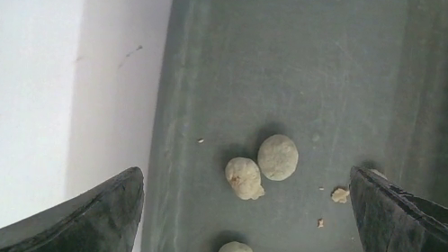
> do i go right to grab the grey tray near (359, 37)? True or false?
True.
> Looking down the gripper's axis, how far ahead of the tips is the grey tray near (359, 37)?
17.2 centimeters.
